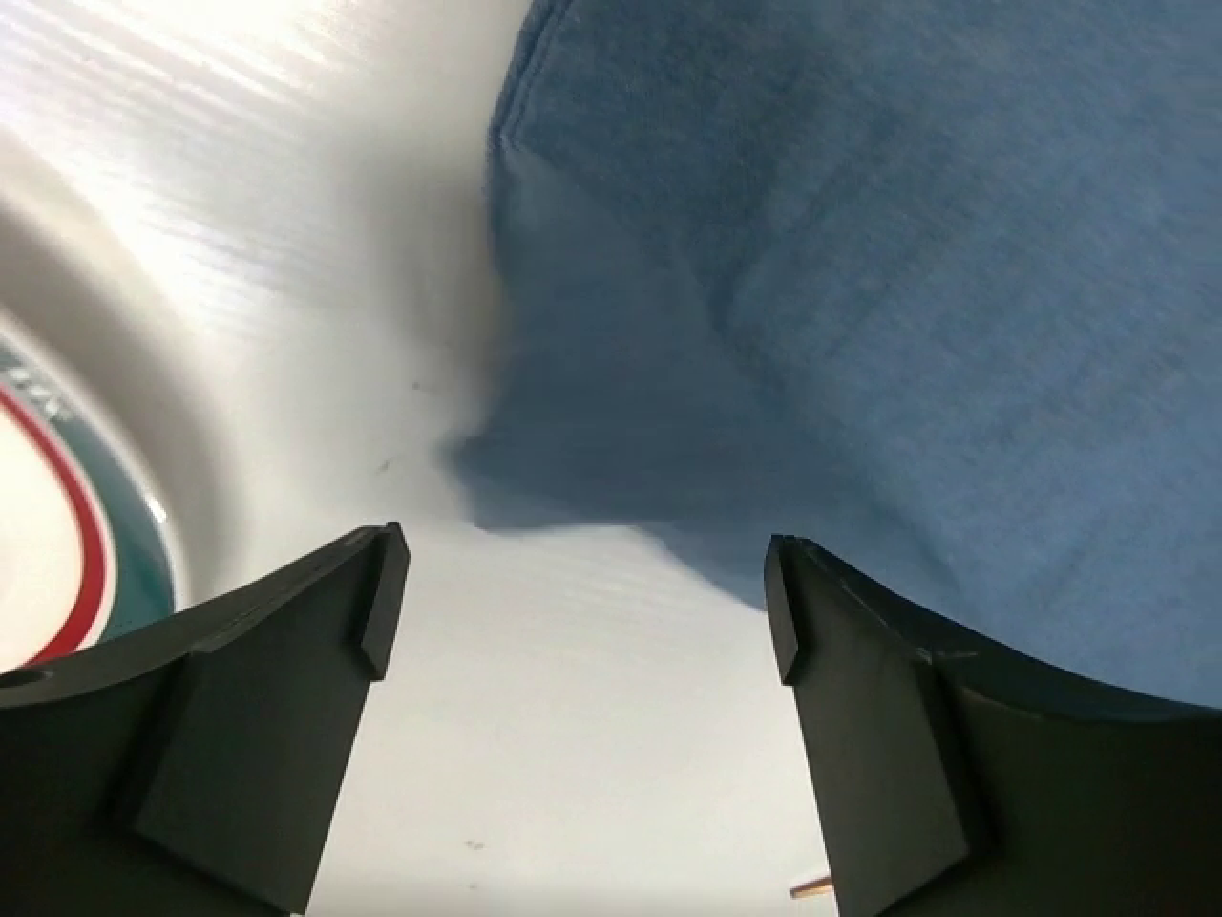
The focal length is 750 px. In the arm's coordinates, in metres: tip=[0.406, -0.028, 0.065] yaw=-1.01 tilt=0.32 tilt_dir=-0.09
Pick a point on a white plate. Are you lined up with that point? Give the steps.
White plate: at (48, 518)
Where the gripper would land: (549, 413)
Error right in the picture ≈ -0.128 m
Error up in the picture ≈ -0.020 m
Picture right, in the arm's axes = (cos(yaw), sin(yaw)) = (cos(-1.01), sin(-1.01)) = (0.532, -0.847)
Picture up, in the arm's axes = (-sin(yaw), cos(yaw)) = (0.847, 0.532)
Move = error right × picture right + error up × picture up = -0.128 × (0.532, -0.847) + (-0.020) × (0.847, 0.532) = (-0.085, 0.098) m
Goal = tip + move = (0.406, -0.028) + (-0.085, 0.098) = (0.321, 0.070) m
Distance to move = √((-0.085)² + 0.098²) = 0.130 m
Lined up (within 0.02 m)? 0.130 ≥ 0.02, so no
